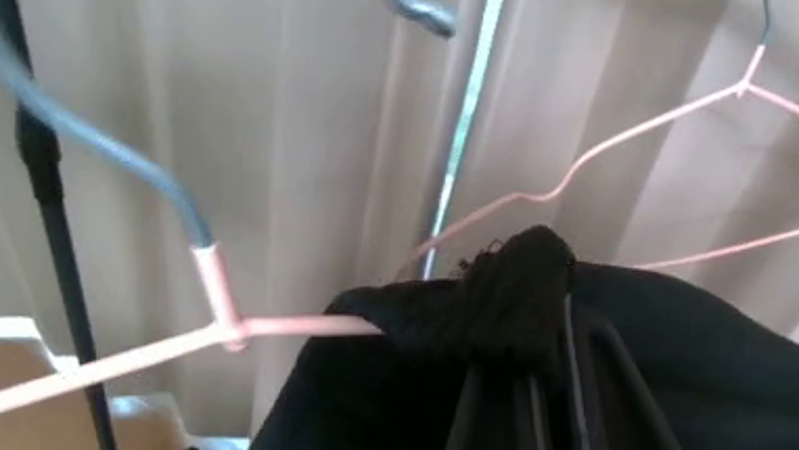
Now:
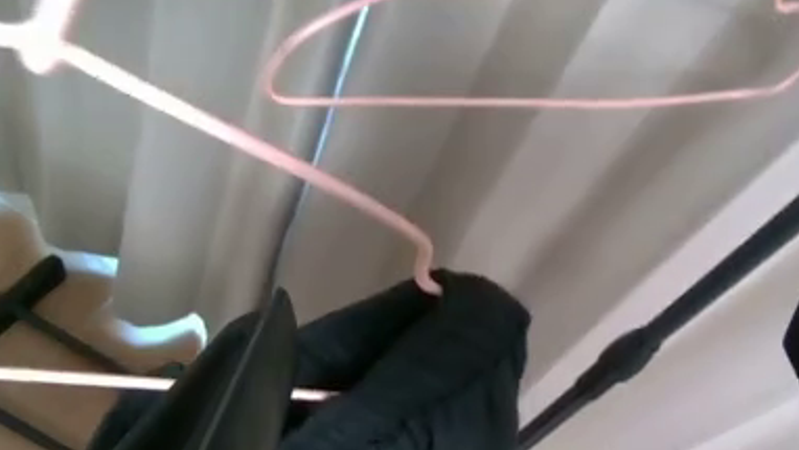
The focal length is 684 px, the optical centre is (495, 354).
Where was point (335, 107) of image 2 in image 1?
hidden
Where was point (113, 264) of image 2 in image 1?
[243, 444]
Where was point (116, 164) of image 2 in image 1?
[243, 360]
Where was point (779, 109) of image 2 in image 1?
out of view
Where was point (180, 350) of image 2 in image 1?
out of view
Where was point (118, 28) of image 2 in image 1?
[242, 252]
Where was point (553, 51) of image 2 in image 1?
[616, 206]
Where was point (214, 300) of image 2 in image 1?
out of view
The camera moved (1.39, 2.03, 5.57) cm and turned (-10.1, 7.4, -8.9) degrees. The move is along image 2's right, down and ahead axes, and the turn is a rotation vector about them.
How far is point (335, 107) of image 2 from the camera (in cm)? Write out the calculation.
Match in image 1: hidden, so can't triangulate
Estimated depth ≈ 78.3 cm
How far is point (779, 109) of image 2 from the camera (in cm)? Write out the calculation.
Match in image 1: out of view, so can't triangulate
Estimated depth ≈ 63.0 cm
